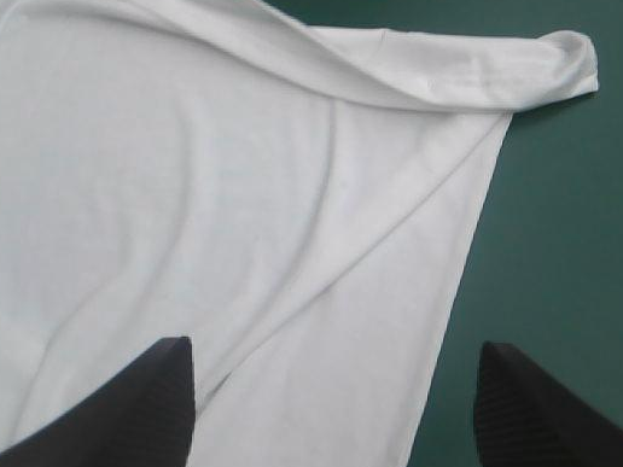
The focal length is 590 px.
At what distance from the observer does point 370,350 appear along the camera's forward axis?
35.3 centimetres

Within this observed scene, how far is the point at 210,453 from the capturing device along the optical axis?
0.355 metres

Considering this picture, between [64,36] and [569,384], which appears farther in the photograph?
[64,36]

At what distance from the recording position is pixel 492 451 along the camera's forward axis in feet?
0.363

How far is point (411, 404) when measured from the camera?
1.123 feet

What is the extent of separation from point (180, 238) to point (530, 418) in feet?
1.032

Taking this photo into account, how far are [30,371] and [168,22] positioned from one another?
0.838ft

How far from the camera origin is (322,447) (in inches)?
13.62

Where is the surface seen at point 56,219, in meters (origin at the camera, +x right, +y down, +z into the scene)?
(-0.163, -0.009, 0.390)

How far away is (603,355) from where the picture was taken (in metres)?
0.333

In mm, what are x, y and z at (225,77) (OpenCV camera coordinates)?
(-60, -109, 418)

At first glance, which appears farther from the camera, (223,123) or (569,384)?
(223,123)

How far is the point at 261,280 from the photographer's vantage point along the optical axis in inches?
14.70

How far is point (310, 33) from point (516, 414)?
354 mm

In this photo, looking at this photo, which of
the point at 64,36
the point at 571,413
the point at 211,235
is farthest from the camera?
the point at 64,36

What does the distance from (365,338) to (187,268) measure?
12.0 centimetres

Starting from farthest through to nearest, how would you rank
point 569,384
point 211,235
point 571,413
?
point 211,235, point 569,384, point 571,413

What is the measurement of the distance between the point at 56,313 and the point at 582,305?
1.053 ft

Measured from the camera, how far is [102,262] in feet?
1.260

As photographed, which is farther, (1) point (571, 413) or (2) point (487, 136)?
(2) point (487, 136)

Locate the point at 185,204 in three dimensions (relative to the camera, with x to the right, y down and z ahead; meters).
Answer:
(-0.082, -0.019, 0.390)

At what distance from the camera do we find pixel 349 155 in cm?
38.6

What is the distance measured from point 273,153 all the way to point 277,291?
0.092 m
